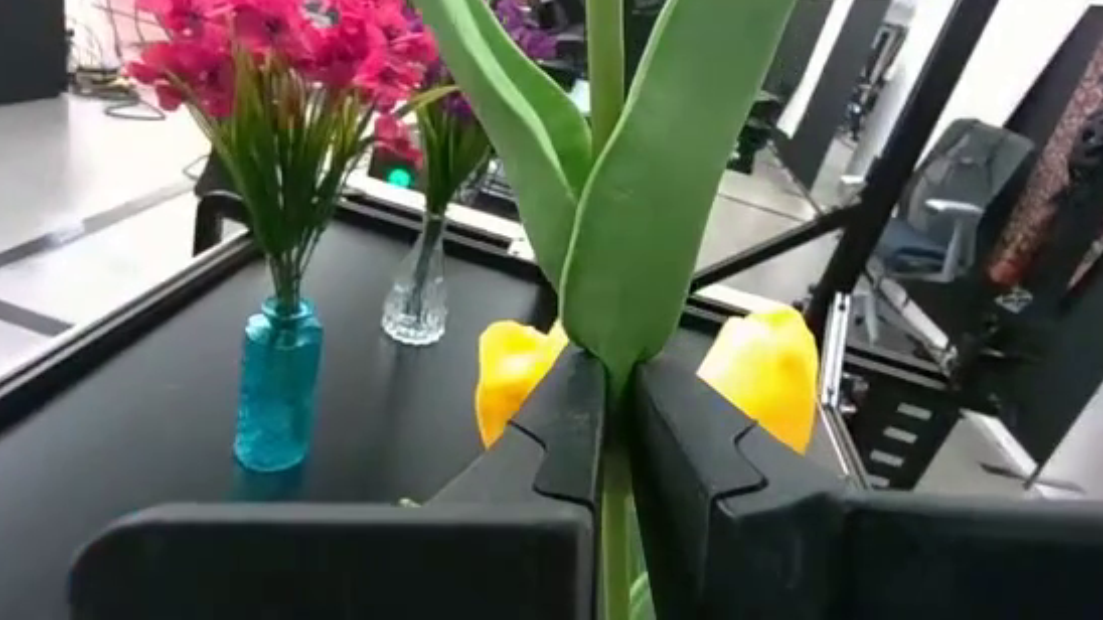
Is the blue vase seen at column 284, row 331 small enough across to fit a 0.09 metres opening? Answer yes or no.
Yes.
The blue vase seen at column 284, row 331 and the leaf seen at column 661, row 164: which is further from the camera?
The blue vase.
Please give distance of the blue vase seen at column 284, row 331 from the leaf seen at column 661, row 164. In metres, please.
0.427 metres.
